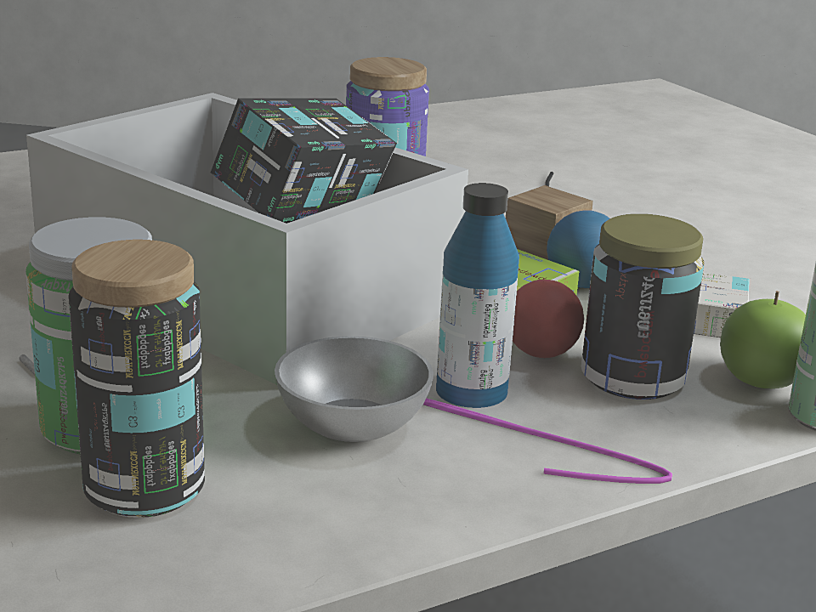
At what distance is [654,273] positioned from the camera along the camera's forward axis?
0.87m

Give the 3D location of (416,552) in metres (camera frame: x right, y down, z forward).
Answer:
(0.005, 0.143, 0.733)

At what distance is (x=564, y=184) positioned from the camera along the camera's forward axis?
1.35 m

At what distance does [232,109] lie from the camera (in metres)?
1.14

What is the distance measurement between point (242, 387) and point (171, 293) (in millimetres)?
215

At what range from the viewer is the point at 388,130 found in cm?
114.1

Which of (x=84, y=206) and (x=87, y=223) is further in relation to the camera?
(x=84, y=206)

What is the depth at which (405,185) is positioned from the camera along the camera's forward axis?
37.59 inches

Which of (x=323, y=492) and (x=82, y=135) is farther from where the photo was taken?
(x=82, y=135)

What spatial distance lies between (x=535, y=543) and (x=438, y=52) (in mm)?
2912

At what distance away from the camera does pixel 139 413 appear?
2.354 ft

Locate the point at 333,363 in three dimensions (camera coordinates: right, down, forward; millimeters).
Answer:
(-52, 40, 893)

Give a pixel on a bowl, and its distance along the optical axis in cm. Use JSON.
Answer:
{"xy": [354, 385], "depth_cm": 89.2}

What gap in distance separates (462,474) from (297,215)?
0.869 ft

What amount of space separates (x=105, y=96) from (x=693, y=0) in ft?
5.58

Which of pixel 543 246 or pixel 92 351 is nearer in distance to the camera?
pixel 92 351

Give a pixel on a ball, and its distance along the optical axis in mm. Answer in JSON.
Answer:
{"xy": [546, 319], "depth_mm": 933}

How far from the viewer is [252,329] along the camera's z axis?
0.91 metres

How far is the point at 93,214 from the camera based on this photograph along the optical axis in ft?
3.28
